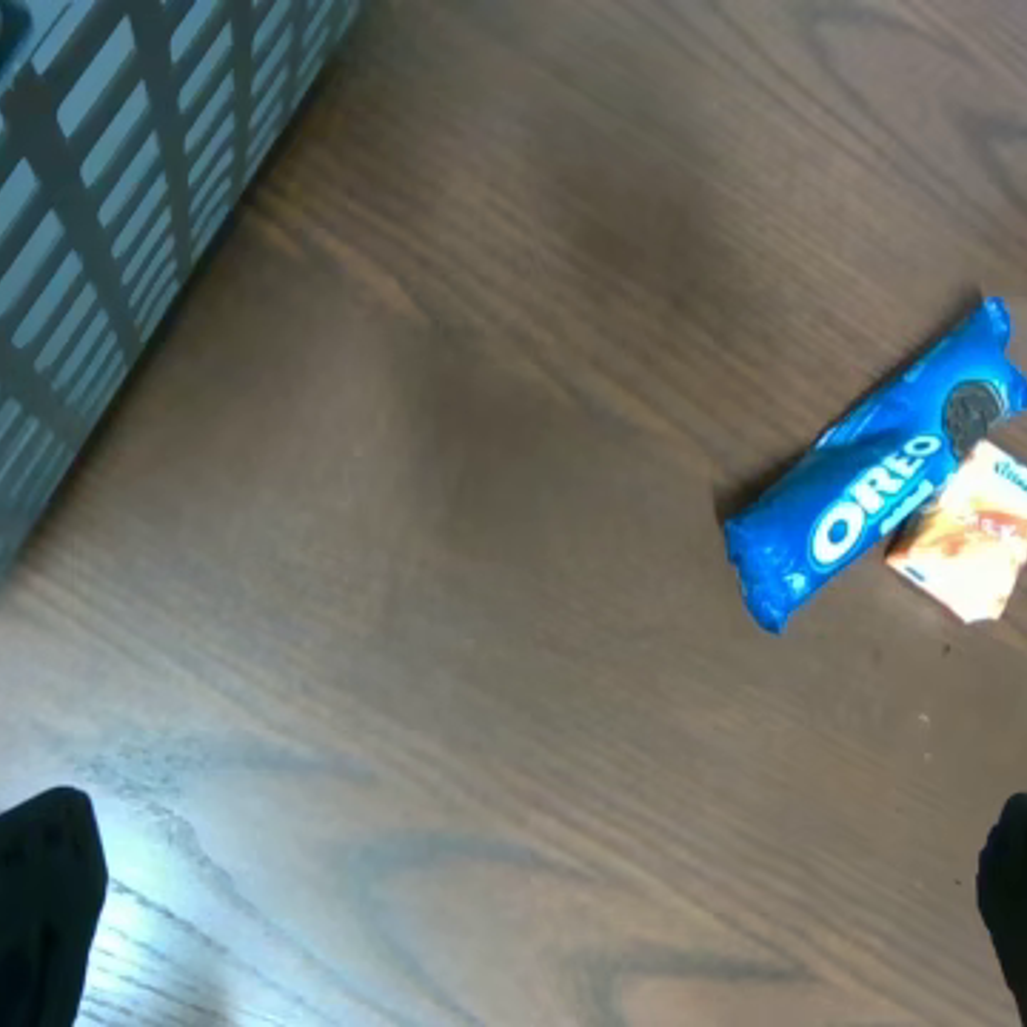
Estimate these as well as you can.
Any idea how wide the blue packet seen at x=882, y=460 is (centimetres)? Tell me briefly.
Answer:
Close to 5cm.
Where along the depth axis is the blue packet seen at x=882, y=460, counting from the camera (centimetres)? Answer in a sentence.
Answer:
It's 41cm away.
